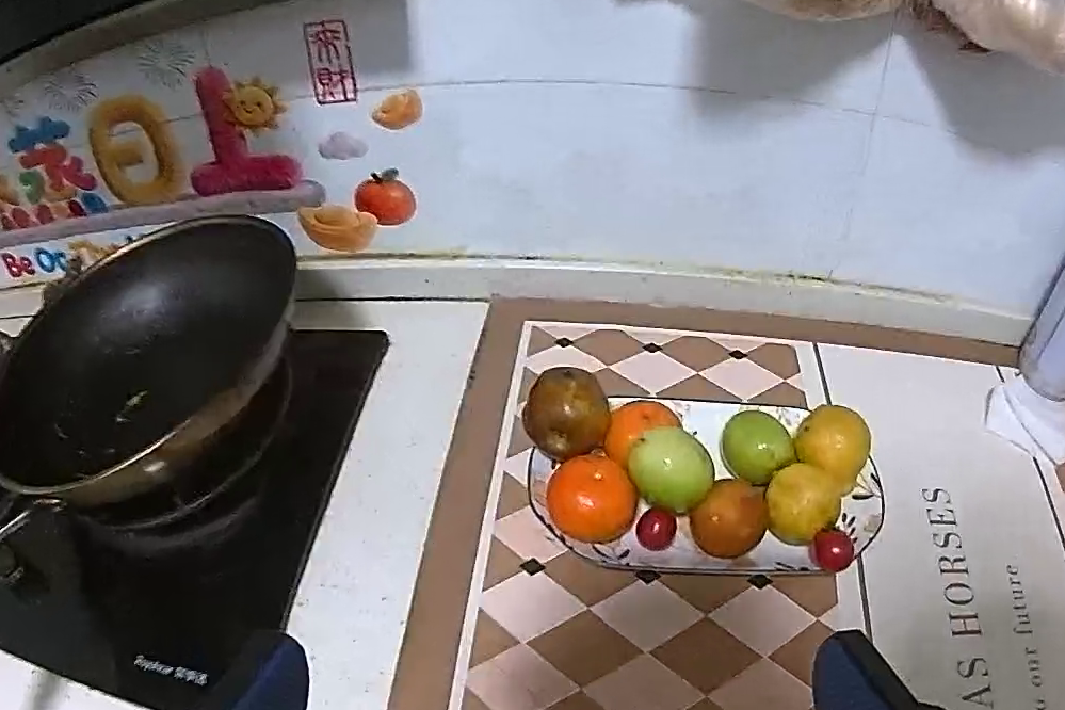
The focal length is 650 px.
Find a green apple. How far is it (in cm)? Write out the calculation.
Position in the image: (667, 462)
Opposite edges: (639, 437), (700, 498)
Apparent size = √((700 - 639)² + (498 - 437)²) = 86 px
True size ≈ 5.8 cm
Distance from the camera = focal length · true size / apparent size = 650 · 5.8 / 86 = 43.8 cm
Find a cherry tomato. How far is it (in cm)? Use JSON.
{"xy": [833, 549], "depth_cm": 41.3}
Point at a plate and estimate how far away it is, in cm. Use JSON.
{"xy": [862, 496], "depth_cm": 47.4}
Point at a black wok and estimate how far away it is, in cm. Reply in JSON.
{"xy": [140, 361], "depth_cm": 52.2}
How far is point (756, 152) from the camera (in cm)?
51.2
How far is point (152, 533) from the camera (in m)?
0.474
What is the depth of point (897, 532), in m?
0.473
